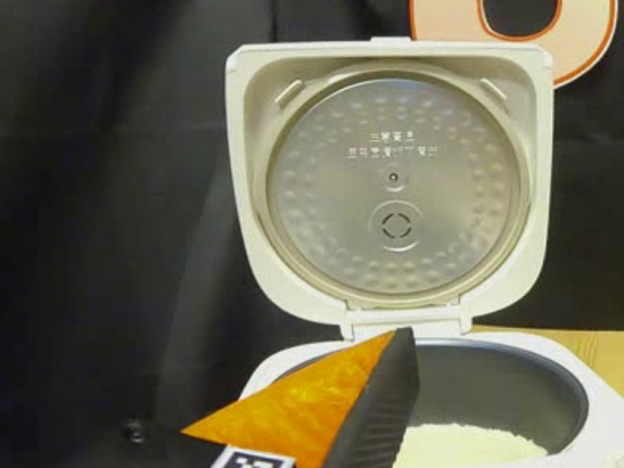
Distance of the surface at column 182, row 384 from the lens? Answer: Approximately 75.9 cm
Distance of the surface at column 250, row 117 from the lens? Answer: Approximately 37.3 cm
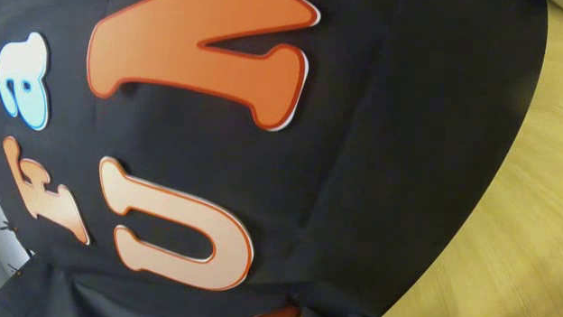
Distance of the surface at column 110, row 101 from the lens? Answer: Approximately 35.5 cm
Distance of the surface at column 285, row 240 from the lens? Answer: Approximately 41.1 cm
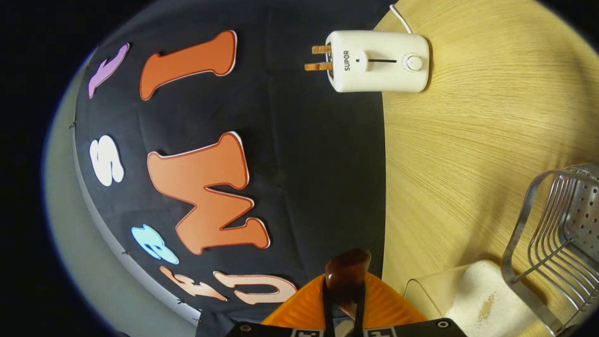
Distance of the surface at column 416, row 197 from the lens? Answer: Approximately 35.8 cm
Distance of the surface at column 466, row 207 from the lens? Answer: Approximately 19.8 cm
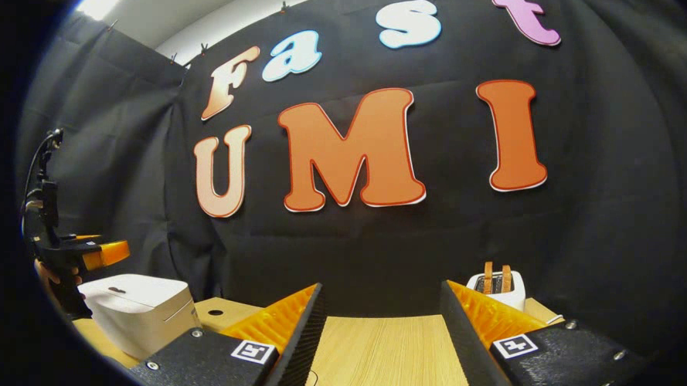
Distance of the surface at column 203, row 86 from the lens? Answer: Approximately 87.9 cm
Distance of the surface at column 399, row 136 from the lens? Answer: Approximately 52.6 cm
